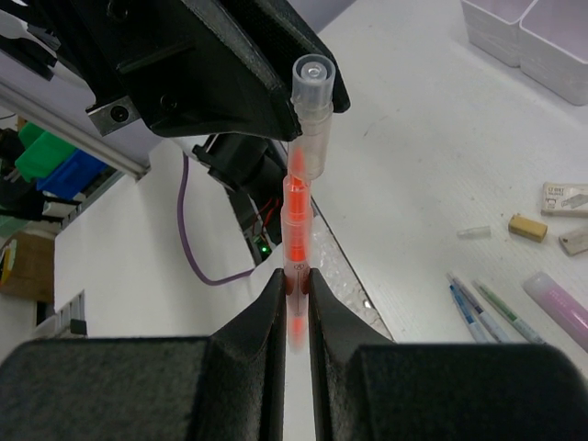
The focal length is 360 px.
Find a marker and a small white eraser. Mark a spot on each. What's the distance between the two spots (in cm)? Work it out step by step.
Marker: at (474, 328), depth ~ 36.1 cm
Small white eraser: at (564, 199), depth ~ 35.4 cm
Gap in the image plane ~ 15.5 cm
Depth gap = 36.1 - 35.4 = 0.7 cm
Distance = sqrt(gap in the image plane**2 + depth gap**2) = sqrt(15.5**2 + 0.7**2) = 15.5 cm
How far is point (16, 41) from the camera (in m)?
0.386
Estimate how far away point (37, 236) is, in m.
2.295
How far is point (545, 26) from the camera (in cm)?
40.0
